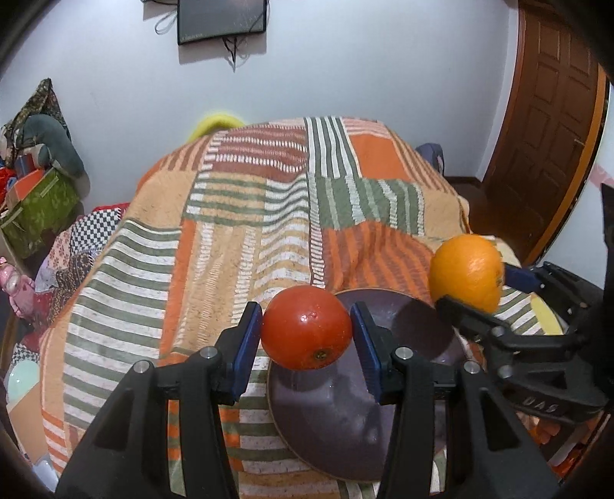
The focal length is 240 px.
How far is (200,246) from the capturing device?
0.293 meters

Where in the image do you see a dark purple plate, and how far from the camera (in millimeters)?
[331, 423], 157 millimeters

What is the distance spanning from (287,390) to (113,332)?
0.649ft

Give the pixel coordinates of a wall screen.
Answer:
[221, 16]

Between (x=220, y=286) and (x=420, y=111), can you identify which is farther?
(x=420, y=111)

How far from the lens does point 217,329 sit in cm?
22.4

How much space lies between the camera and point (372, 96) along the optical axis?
42.70 inches

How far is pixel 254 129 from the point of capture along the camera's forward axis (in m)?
0.457

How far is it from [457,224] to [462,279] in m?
0.373

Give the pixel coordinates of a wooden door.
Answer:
[544, 126]

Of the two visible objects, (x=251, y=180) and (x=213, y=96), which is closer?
(x=251, y=180)

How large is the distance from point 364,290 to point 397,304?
0.039 meters

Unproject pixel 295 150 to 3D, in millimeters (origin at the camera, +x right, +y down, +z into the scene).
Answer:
(-24, -195, 445)

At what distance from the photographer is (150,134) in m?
0.902

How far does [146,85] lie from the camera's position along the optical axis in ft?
2.356

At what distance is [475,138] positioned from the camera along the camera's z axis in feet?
4.690

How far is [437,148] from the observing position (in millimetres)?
1163

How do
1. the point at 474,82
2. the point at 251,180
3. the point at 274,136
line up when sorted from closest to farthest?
the point at 251,180, the point at 274,136, the point at 474,82

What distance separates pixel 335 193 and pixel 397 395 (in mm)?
345

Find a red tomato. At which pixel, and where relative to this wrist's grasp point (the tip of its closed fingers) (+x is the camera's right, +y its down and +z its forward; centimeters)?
[307,326], offset (0.0, 0.0, -3.2)

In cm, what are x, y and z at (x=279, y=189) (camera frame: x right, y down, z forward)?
(-4.8, -9.7, 38.6)
